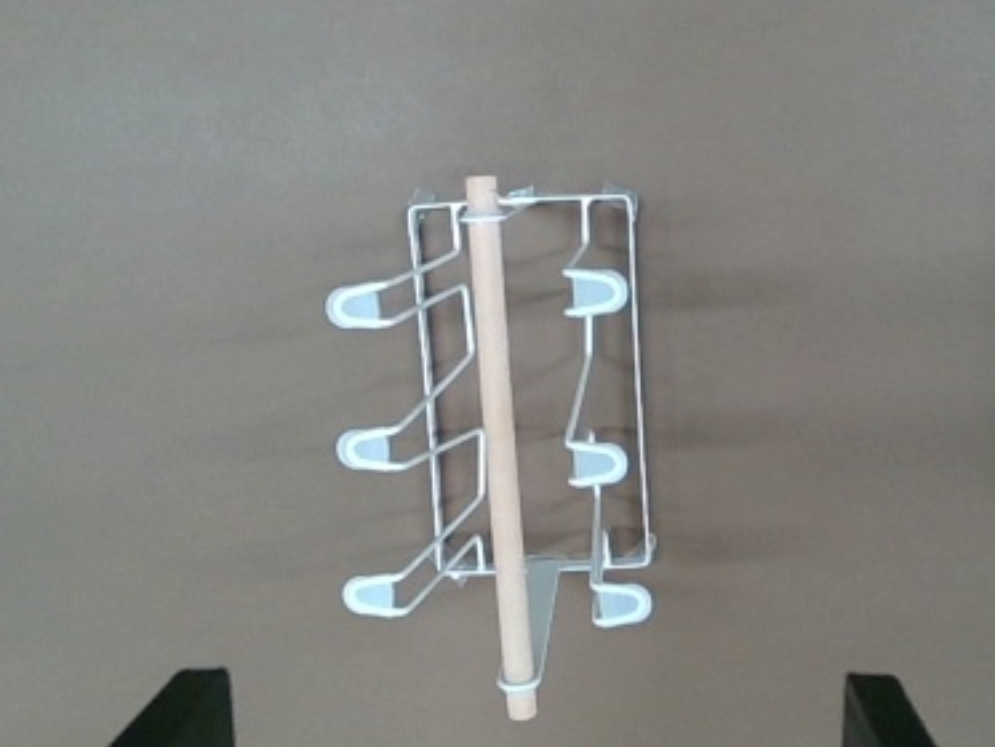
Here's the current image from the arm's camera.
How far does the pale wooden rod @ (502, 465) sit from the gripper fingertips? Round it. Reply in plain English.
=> About 0.30 m from the pale wooden rod @ (502, 465).
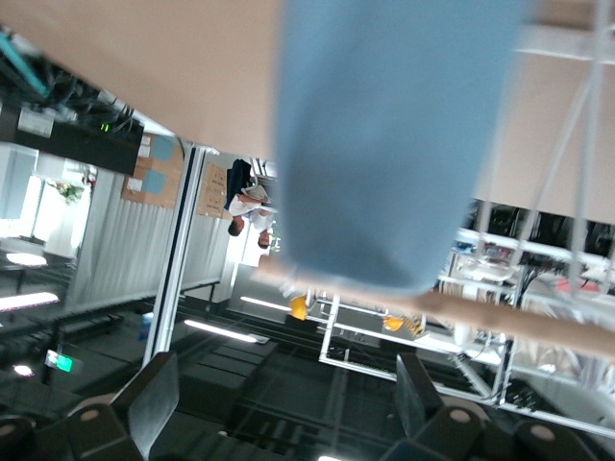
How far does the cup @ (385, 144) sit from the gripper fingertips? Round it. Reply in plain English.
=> About 0.11 m from the cup @ (385, 144).
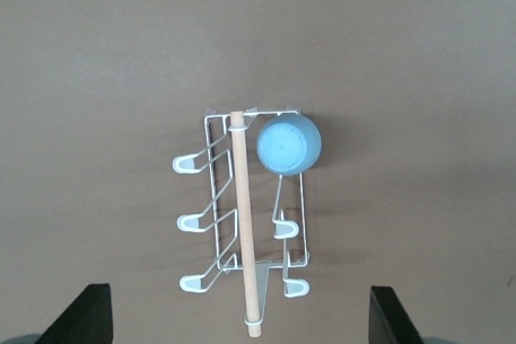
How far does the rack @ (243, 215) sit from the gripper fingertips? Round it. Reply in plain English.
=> About 0.30 m from the rack @ (243, 215).
